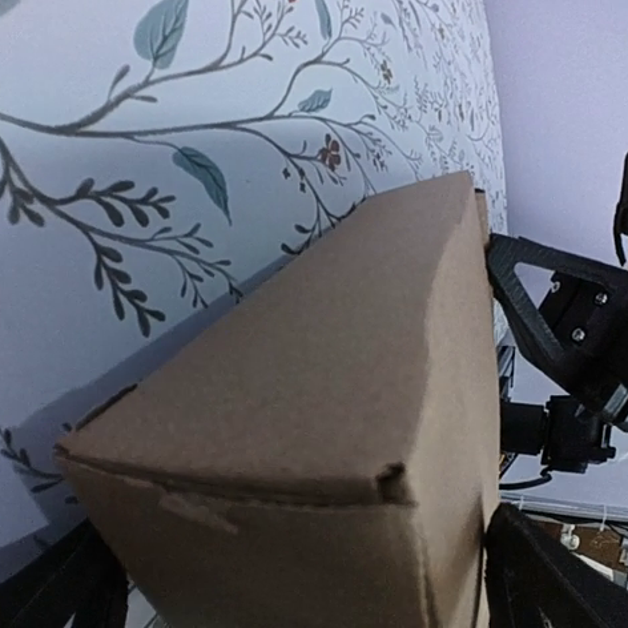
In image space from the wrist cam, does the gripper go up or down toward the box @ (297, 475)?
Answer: up
